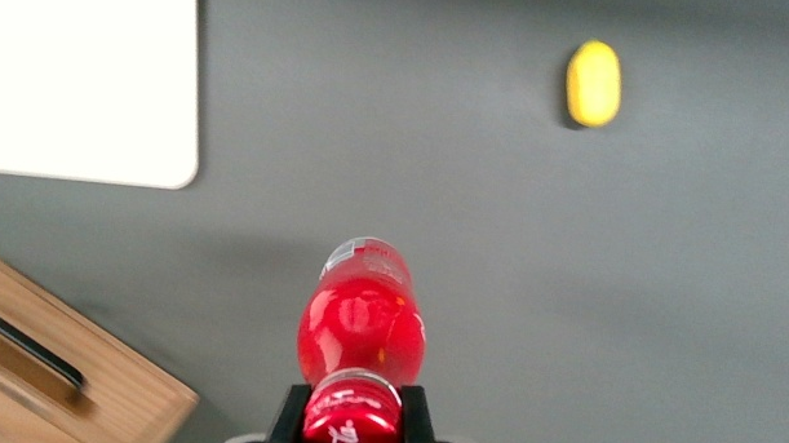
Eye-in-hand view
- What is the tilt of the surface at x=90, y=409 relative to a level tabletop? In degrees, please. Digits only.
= 85
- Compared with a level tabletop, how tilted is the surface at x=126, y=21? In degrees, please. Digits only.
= 0
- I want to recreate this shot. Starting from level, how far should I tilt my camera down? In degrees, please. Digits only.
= 79
